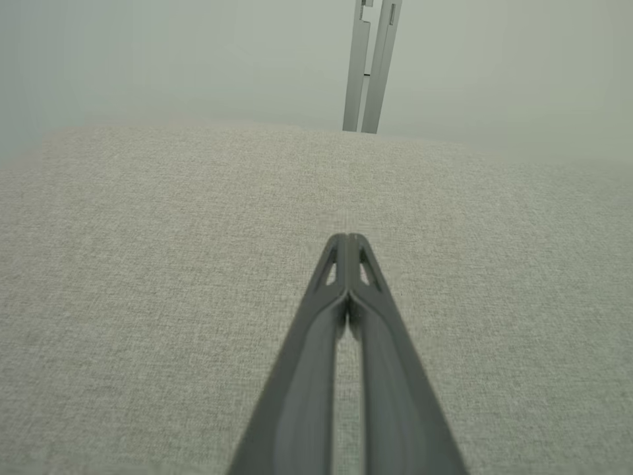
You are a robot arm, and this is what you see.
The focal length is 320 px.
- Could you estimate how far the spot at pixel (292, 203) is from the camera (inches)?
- Estimated at 10.8 inches.
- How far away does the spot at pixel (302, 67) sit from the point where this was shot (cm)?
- Around 63.4 centimeters.
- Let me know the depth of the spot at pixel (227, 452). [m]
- It's roughly 0.146 meters from the lens.
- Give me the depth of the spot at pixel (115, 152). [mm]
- 337 millimeters, roughly.
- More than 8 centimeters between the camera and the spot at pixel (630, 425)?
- yep
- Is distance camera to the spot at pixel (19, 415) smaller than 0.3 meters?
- yep
